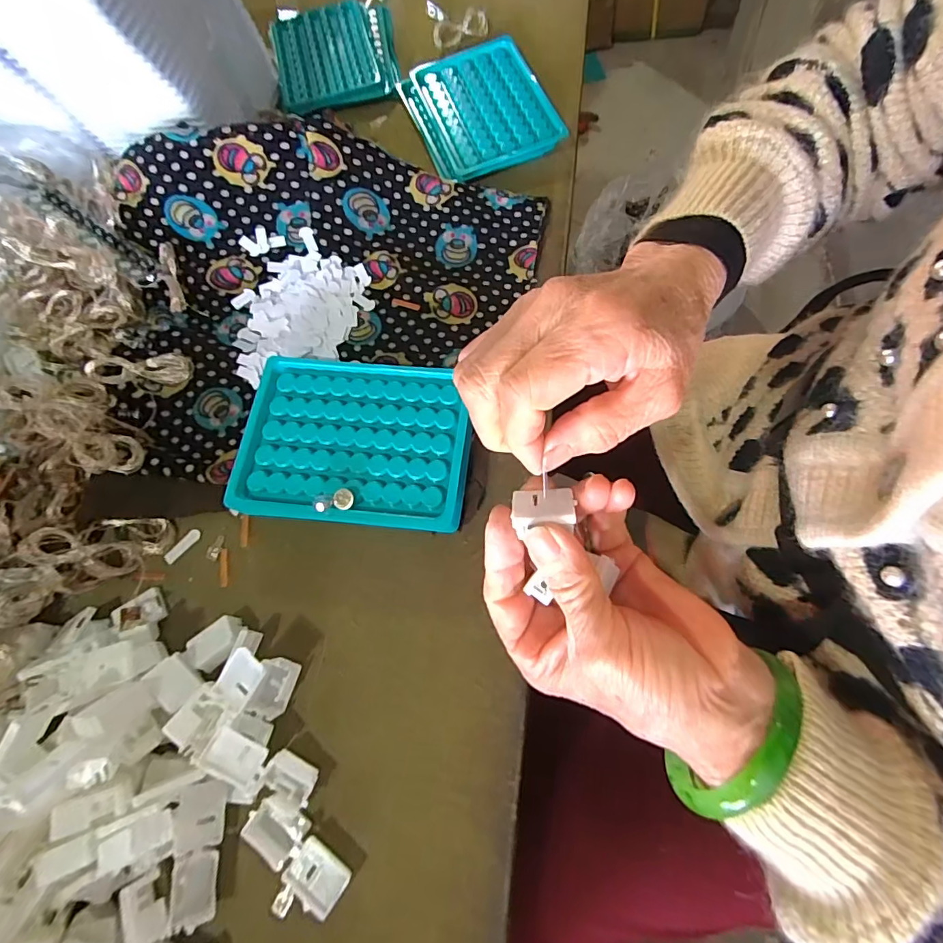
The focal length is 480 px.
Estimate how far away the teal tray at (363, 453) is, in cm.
29.0
